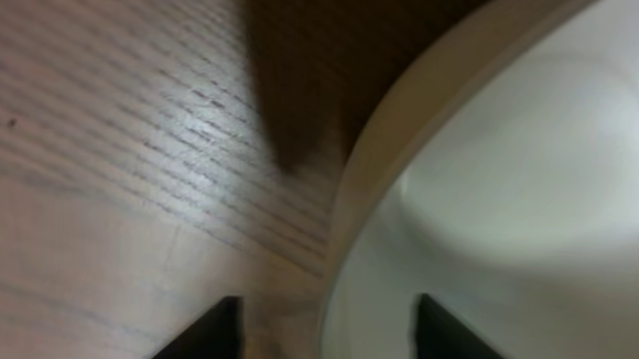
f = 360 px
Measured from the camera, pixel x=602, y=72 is 11.6 cm away.
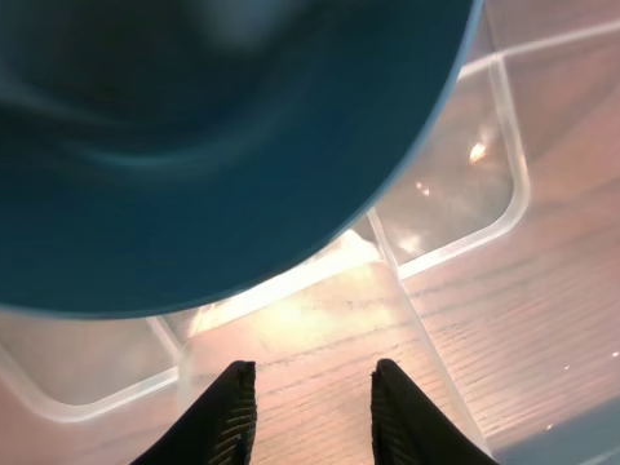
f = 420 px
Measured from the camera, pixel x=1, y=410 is 18.6 cm away.
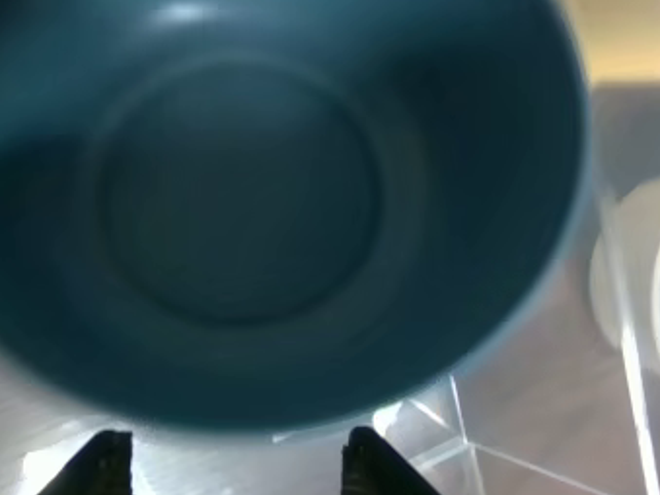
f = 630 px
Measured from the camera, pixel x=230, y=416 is 15.9 cm away.
